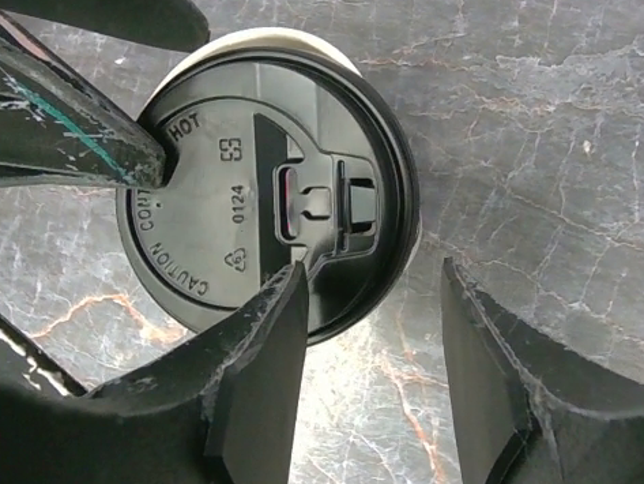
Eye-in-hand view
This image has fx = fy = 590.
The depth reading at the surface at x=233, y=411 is 7.3 centimeters.
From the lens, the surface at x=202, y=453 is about 6.3 centimeters away.
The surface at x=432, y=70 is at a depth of 27.9 centimeters.
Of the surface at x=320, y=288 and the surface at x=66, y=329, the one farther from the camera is the surface at x=66, y=329.
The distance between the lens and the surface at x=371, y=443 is 26.3 centimeters.
